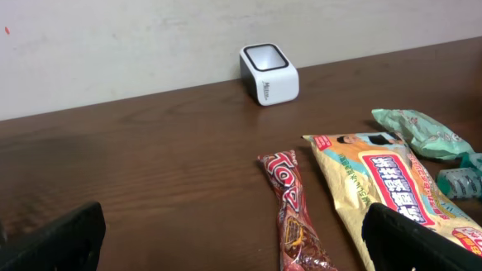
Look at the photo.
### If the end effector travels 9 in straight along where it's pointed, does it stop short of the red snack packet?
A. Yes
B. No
B

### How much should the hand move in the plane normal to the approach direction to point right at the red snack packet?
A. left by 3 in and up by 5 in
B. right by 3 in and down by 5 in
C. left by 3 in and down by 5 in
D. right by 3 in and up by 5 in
B

